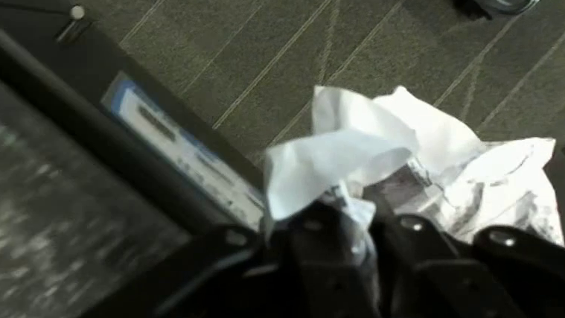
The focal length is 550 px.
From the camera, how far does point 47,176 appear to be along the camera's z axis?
0.140 m

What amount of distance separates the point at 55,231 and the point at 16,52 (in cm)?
19.0

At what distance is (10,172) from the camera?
5.39 inches

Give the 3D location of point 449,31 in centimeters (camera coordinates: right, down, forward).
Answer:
(32.2, -24.9, 108.4)

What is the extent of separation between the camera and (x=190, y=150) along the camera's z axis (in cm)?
47.1

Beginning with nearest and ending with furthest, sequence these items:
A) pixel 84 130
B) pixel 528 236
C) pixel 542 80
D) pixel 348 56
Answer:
pixel 528 236, pixel 84 130, pixel 348 56, pixel 542 80

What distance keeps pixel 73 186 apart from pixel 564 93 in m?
1.229

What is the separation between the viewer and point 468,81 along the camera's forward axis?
3.681 feet

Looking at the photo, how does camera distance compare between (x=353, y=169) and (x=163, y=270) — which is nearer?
(x=163, y=270)

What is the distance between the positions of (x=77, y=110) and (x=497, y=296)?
10.39 inches

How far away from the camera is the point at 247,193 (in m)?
0.522

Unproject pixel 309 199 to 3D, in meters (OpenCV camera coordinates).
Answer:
(0.006, 0.010, 0.134)

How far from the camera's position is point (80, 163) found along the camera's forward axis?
0.515 feet

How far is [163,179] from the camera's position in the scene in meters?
0.328

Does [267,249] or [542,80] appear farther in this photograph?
[542,80]

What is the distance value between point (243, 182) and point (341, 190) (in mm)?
439

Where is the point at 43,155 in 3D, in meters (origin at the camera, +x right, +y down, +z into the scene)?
(-0.064, -0.001, 0.141)

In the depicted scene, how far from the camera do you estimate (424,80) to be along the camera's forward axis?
1.097 metres

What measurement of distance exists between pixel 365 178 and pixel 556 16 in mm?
1161

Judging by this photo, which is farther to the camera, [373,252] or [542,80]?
[542,80]

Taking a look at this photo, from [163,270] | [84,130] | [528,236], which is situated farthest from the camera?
[84,130]

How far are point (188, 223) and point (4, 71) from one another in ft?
0.458

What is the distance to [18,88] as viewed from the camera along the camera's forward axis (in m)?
0.296
